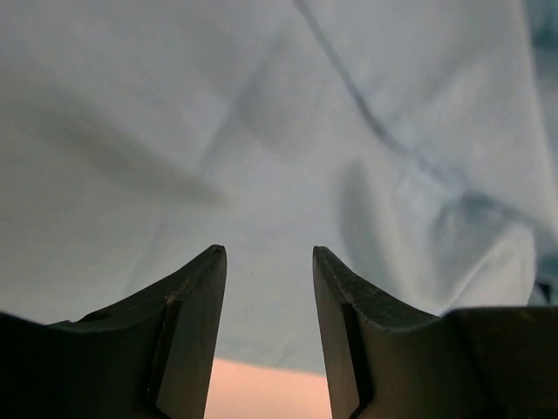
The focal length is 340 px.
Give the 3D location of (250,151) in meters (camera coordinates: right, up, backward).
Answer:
(-0.017, 0.035, -0.187)

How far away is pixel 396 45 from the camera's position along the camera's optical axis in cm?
18.4

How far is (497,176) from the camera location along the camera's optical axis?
0.261 m

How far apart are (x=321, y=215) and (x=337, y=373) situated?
14.3cm

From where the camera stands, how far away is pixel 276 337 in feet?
0.882

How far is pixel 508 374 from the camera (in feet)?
0.099

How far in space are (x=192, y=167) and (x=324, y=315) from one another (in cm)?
11.1

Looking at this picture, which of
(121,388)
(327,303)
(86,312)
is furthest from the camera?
(86,312)

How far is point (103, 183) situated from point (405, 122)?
175mm

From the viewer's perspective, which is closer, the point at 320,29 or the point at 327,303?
the point at 327,303

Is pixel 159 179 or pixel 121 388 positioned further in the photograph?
pixel 159 179

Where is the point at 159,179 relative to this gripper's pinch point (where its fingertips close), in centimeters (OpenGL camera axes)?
(-5.8, 3.5, -2.9)

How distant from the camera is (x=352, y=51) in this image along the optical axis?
0.584 feet

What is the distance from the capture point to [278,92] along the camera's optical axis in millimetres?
176

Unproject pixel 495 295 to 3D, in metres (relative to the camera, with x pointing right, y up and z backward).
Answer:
(0.210, -0.079, -0.332)

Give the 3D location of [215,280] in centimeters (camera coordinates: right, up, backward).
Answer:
(-2.4, -2.5, -12.7)

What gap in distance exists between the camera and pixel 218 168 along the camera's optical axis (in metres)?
0.186

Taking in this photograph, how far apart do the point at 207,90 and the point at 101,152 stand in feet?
0.193

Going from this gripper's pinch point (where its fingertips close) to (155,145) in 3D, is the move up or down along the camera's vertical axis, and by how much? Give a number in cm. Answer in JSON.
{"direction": "up", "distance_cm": 5.1}

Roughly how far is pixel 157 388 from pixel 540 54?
0.283 meters

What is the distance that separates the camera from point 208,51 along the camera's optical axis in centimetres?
15.8

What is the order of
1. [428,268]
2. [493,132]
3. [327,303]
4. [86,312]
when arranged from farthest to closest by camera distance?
1. [428,268]
2. [493,132]
3. [86,312]
4. [327,303]

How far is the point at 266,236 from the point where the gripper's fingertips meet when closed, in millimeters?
70

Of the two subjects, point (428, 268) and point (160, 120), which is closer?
point (160, 120)

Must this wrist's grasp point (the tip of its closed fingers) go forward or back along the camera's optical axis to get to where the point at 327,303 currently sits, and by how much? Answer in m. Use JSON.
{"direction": "back", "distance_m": 0.049}

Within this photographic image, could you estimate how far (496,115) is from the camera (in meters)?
0.233

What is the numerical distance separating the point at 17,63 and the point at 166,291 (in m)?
0.122
